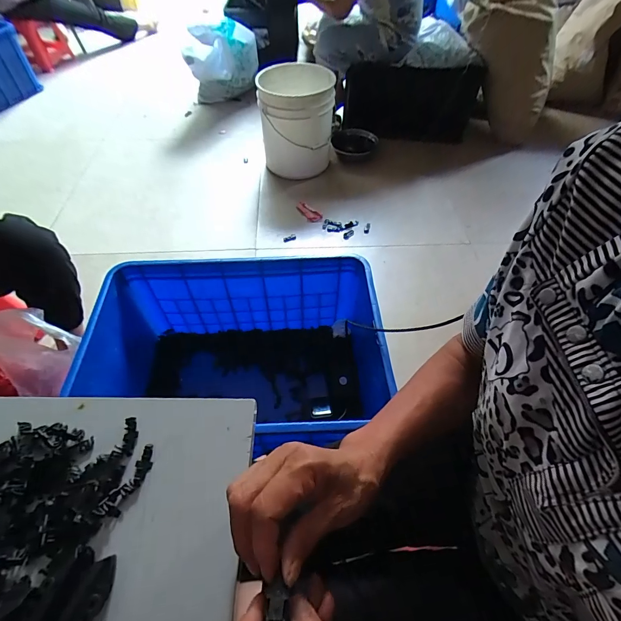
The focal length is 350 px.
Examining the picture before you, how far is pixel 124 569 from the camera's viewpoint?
0.898 feet

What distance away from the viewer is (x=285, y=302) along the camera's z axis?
3.104ft

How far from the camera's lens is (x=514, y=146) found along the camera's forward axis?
5.940 feet

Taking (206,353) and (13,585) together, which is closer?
(13,585)

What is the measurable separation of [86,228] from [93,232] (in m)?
0.03

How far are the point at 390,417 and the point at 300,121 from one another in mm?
1298

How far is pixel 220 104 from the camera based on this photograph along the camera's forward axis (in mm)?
1986

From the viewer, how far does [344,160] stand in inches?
62.44

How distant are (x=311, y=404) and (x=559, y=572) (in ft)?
2.23

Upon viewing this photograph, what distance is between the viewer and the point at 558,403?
23.7cm

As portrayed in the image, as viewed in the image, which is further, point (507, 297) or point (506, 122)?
point (506, 122)

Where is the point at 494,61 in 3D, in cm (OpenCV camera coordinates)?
(68.9, -93.3, 130.7)

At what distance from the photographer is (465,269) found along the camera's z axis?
1238 mm

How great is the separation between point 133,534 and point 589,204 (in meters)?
0.42

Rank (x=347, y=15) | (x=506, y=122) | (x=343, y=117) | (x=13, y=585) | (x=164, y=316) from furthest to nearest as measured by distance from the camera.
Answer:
(x=343, y=117) > (x=506, y=122) > (x=347, y=15) > (x=164, y=316) > (x=13, y=585)

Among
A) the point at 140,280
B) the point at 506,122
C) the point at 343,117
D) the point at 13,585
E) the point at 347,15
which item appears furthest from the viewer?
the point at 343,117

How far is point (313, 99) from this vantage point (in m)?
1.26

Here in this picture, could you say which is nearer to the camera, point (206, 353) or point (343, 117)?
point (206, 353)

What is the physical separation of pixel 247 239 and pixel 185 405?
119.2 centimetres

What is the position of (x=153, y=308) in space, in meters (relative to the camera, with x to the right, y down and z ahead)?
(-0.418, -0.005, 0.929)

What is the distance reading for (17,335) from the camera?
2.345ft

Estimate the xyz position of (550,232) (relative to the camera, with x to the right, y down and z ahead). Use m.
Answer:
(0.169, -0.055, 0.245)

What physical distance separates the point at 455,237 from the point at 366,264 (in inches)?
27.37
